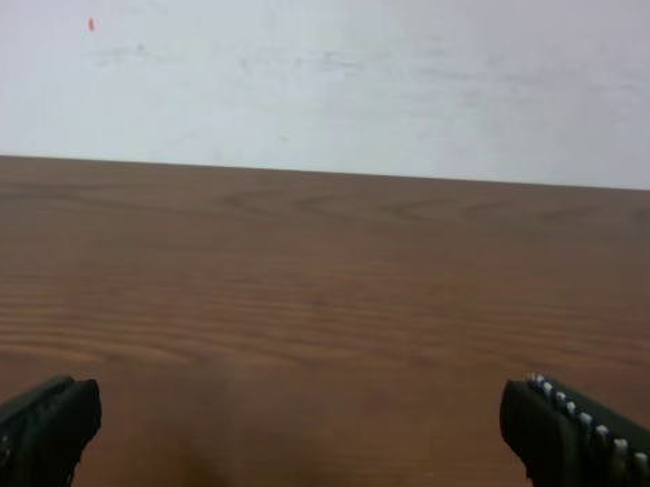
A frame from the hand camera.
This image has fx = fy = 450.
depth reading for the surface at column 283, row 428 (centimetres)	27.6
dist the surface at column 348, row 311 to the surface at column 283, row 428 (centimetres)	12.4
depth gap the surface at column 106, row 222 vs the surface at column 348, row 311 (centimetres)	7.7
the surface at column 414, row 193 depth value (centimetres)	58.3
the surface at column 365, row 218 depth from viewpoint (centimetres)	51.2
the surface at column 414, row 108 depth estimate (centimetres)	57.6
